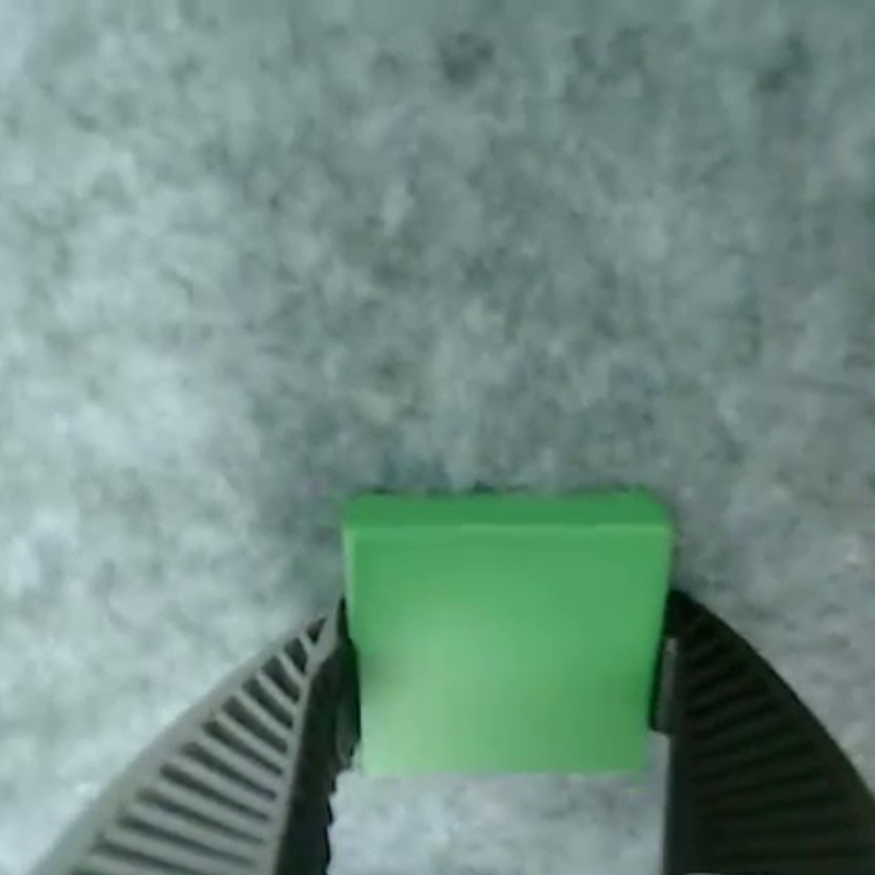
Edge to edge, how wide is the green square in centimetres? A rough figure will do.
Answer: That'd be about 4 cm.
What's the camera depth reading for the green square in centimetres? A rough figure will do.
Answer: About 11 cm from the camera.
